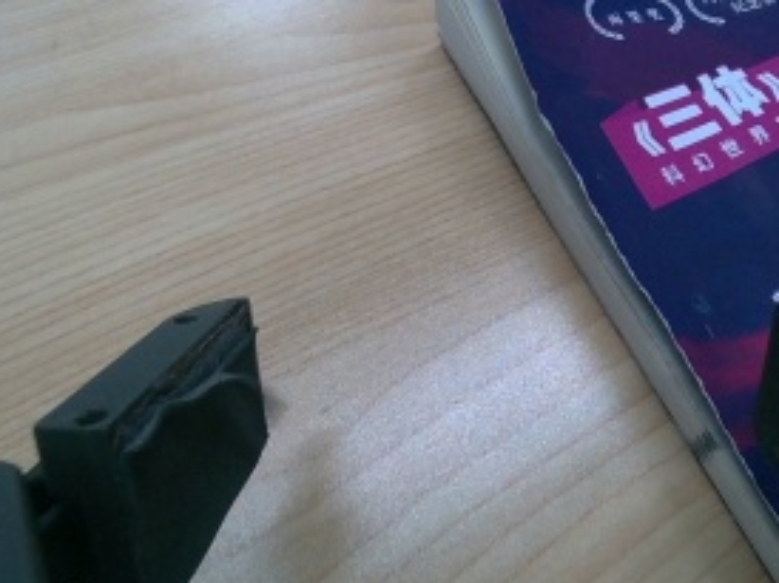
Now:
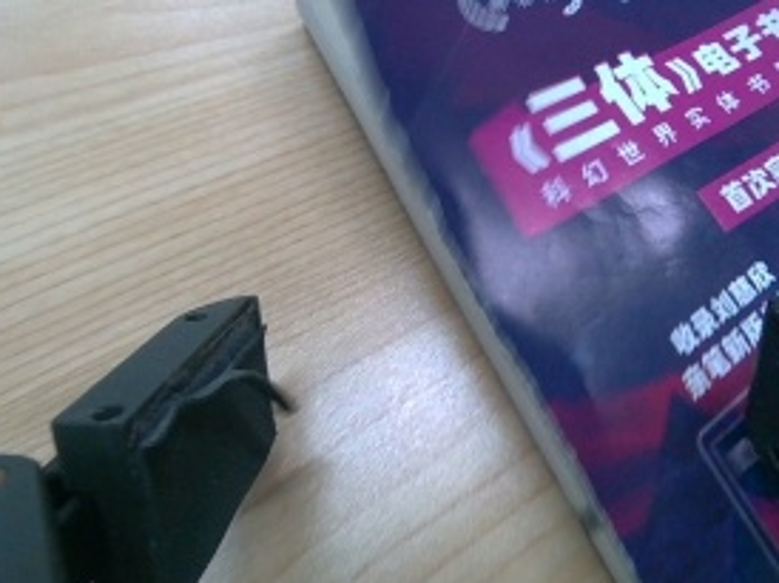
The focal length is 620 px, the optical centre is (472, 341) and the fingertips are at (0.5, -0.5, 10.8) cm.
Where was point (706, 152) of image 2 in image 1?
out of view
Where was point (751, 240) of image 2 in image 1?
out of view
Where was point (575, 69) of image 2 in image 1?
[681, 78]
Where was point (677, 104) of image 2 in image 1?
[768, 110]
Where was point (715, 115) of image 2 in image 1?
out of view
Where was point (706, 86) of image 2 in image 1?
out of view
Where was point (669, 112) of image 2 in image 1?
[762, 116]
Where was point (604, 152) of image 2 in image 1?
[709, 146]
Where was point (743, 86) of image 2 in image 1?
out of view
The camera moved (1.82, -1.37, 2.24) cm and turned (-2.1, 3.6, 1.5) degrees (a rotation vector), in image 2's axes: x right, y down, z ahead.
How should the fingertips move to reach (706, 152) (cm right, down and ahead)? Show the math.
In image 1: out of view, so can't triangulate
Depth by eye ≈ 12.4 cm
Right of the camera = (x − centre x) × depth ÷ focal length = (706 − 472) × 12.4 ÷ 620 = 4.7 cm
Down from the camera = (y − centre y) × depth ÷ focal length = (152 − 341) × 12.4 ÷ 620 = -3.8 cm
From the fingertips = (right, down, depth) − fingertips = (4.7, -3.8, 12.4) − (0.5, -0.5, 10.8) = (4.2, -3.3, 1.6) cm
If I closed now, would that point be between the fingertips? no
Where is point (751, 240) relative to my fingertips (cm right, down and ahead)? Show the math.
In image 1: out of view, so can't triangulate
Depth by eye ≈ 11.7 cm
Right of the camera = (x − centre x) × depth ÷ focal length = (751 − 472) × 11.7 ÷ 620 = 5.3 cm
Down from the camera = (y − centre y) × depth ÷ focal length = (240 − 341) × 11.7 ÷ 620 = -1.9 cm
From the fingertips = (right, down, depth) − fingertips = (5.3, -1.9, 11.7) − (0.5, -0.5, 10.8) = (4.8, -1.4, 0.9) cm
If I closed now, would that point be between the fingertips? maybe
